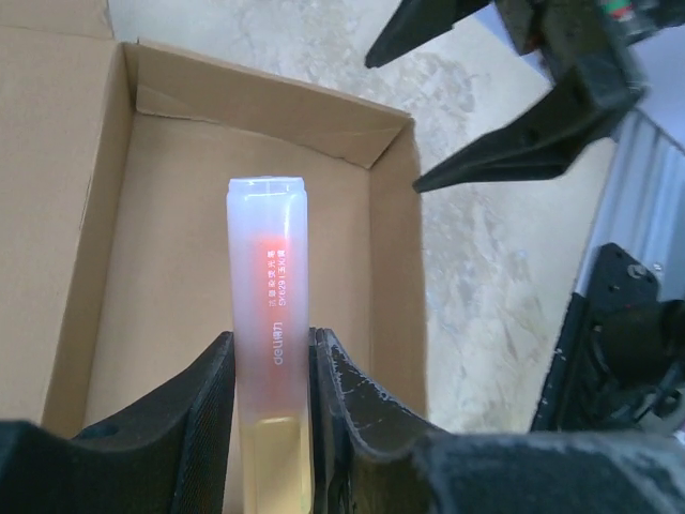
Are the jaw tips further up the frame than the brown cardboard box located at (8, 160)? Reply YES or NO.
NO.

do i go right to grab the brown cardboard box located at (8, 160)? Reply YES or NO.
NO.

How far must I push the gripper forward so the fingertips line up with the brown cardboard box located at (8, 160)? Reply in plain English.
The along-axis distance from the fingertips to the brown cardboard box located at (8, 160) works out to 0.105 metres.

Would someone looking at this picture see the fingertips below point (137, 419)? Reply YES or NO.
NO.

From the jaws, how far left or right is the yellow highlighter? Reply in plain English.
The lateral shift required before the jaws line up with the yellow highlighter is 0.002 metres left.

